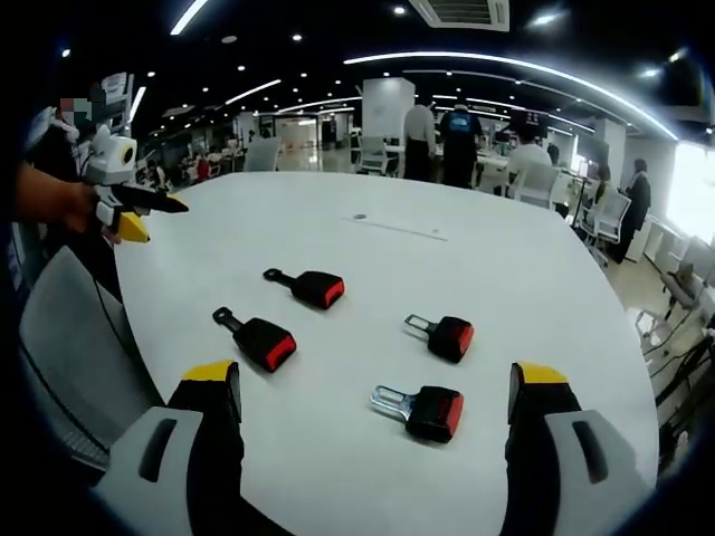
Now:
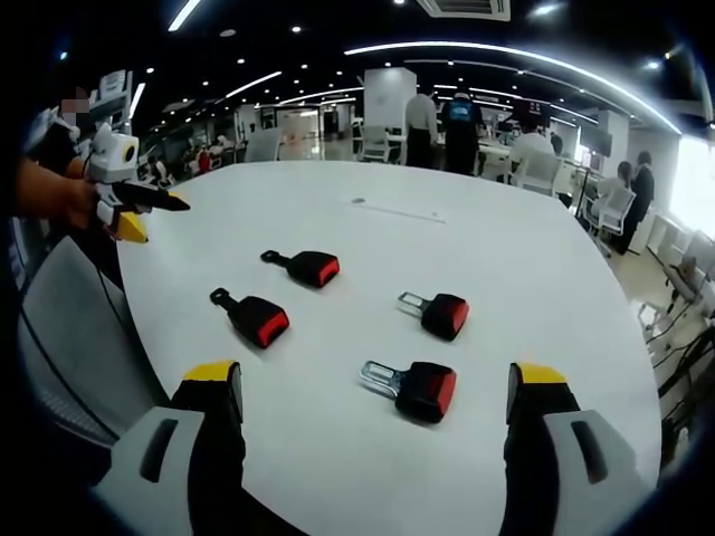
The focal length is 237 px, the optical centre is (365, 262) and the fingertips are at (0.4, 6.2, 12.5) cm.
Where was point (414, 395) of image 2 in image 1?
[423, 418]
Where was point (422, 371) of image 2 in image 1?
[431, 395]
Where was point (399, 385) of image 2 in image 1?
[409, 409]
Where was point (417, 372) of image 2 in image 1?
[426, 396]
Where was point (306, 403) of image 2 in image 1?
[316, 427]
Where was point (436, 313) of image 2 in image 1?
[442, 336]
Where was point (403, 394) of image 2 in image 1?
[413, 417]
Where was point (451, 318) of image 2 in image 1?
[457, 342]
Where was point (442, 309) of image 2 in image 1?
[449, 333]
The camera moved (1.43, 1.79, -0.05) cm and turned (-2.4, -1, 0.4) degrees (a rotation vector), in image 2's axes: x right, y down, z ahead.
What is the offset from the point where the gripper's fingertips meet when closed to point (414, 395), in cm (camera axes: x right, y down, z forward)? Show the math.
Same point in image 1: (423, 418)
Lens distortion: too large to triangulate
Estimated depth ~ 17.9 cm
Right of the camera ~ 4.3 cm
Down from the camera ~ 11.6 cm
Offset = (right, down, depth) - fingertips = (4.3, 11.6, 17.9) - (0.4, 6.2, 12.5) = (3.9, 5.4, 5.4) cm
If I closed now, would that point be between the fingertips? no
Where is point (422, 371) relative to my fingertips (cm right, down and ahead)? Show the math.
Same point in image 1: (431, 395)
Lens distortion: too large to triangulate
Estimated depth ~ 19.9 cm
Right of the camera ~ 5.4 cm
Down from the camera ~ 10.1 cm
Offset = (right, down, depth) - fingertips = (5.4, 10.1, 19.9) - (0.4, 6.2, 12.5) = (5.0, 3.9, 7.4) cm
If I closed now, would that point be between the fingertips? no
